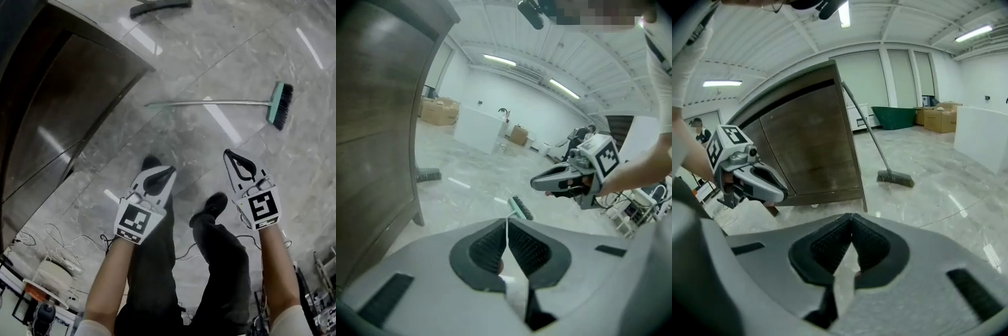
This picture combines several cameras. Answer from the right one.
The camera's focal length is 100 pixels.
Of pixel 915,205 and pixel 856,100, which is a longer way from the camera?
I think pixel 856,100.

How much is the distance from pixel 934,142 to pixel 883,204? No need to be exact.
Looks like 145 centimetres.

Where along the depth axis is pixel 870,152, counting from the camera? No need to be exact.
Its depth is about 137 centimetres.

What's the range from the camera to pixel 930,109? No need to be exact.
It's roughly 175 centimetres from the lens.

